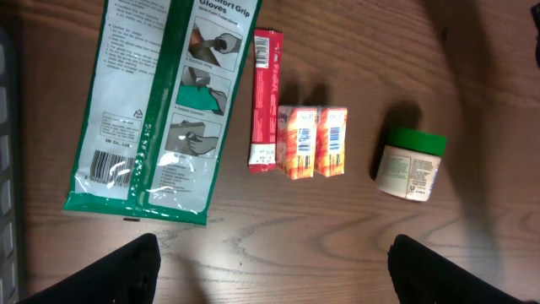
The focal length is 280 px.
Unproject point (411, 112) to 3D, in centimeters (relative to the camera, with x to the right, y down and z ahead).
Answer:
(19.3, -5.5, 37.8)

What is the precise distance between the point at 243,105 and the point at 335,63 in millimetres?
124

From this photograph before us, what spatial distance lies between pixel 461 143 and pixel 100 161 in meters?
0.484

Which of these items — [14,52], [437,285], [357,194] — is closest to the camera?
[437,285]

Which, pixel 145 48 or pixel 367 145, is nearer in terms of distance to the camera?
pixel 145 48

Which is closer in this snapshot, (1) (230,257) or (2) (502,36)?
(1) (230,257)

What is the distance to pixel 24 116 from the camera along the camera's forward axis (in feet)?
0.818

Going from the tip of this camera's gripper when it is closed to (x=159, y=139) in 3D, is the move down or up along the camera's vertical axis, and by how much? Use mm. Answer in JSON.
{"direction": "up", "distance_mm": 47}

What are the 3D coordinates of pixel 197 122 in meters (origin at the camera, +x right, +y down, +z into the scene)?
(-0.077, -0.030, 0.280)

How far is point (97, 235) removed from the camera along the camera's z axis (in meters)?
0.289

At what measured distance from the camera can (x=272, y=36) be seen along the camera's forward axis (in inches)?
11.64

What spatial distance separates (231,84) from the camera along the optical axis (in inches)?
11.39

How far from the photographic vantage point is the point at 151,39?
0.255 m

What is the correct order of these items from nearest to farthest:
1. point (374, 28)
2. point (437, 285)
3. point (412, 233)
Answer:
point (437, 285)
point (374, 28)
point (412, 233)

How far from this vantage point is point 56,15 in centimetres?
24.2

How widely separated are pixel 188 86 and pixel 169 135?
0.052 metres

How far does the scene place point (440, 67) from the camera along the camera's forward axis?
378 millimetres

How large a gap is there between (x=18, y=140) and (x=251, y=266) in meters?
0.281

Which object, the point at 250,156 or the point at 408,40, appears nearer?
the point at 250,156

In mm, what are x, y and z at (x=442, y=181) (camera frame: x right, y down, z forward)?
(264, 44, 422)

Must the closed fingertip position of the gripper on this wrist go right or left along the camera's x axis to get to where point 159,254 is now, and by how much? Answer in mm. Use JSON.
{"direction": "left", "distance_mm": 39}

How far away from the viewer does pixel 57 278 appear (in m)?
0.286

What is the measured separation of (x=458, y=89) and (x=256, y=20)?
0.312 m

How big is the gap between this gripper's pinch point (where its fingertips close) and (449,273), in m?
0.053

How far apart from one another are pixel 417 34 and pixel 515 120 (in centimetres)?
24.8

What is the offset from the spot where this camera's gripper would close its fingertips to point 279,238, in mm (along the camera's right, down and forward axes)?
(11, 78, 261)

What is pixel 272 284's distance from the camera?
367mm
